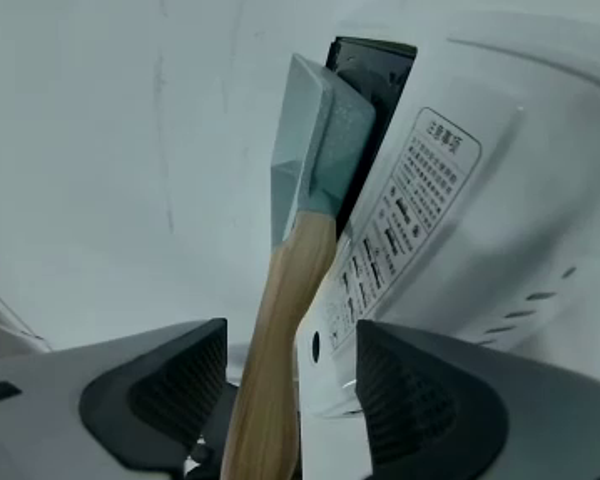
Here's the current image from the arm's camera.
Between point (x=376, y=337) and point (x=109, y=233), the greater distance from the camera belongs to point (x=109, y=233).
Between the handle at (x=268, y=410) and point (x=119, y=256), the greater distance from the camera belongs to point (x=119, y=256).
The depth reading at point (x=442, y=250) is 0.081 meters.
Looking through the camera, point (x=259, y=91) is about 0.319 meters away.
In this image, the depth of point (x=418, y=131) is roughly 0.092 meters.
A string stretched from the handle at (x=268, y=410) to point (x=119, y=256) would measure 0.645 meters.
